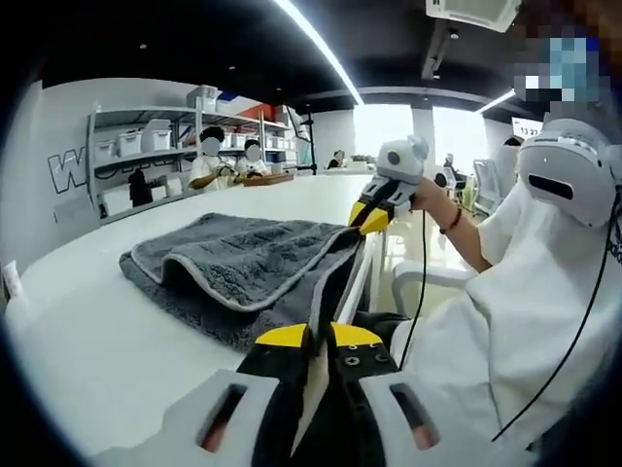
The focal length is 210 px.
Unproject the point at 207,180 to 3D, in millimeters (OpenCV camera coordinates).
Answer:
(-861, -422, 1456)

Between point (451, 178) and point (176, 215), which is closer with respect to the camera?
point (176, 215)

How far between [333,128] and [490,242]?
19.975ft

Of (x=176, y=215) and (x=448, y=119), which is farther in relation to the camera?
(x=448, y=119)

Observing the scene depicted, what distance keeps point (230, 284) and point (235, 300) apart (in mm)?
13

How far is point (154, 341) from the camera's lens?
0.115m

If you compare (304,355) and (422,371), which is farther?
(422,371)

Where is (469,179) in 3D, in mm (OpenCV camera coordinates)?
(3146, -1083, 3182)

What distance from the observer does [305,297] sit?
0.161m

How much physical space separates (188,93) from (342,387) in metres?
3.520

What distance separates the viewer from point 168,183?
82.27 inches

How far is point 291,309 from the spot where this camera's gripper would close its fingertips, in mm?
28

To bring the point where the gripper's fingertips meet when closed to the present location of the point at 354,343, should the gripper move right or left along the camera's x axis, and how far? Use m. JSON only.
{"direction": "right", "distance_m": 0.022}

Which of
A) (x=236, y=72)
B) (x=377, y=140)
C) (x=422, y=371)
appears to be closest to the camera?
(x=422, y=371)

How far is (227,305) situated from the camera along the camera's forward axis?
0.124m

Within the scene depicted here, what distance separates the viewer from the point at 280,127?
4085mm

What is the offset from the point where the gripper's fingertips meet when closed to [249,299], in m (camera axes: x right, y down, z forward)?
(-0.046, -0.001, 0.018)

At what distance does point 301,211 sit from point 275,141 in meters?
3.907

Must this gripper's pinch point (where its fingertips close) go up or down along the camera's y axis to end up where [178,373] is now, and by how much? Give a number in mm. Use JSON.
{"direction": "down", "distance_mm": 46}

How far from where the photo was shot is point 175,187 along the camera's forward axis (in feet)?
7.139

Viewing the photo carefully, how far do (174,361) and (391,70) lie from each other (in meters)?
4.808

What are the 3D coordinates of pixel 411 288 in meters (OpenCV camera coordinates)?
(0.211, 0.120, 0.401)

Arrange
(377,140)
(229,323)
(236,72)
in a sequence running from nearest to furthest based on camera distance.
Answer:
(229,323), (236,72), (377,140)

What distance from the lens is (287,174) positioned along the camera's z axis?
1510mm

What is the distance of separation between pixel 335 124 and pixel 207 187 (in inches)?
200.66

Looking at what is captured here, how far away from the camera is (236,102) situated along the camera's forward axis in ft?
11.316

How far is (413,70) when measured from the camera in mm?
2828
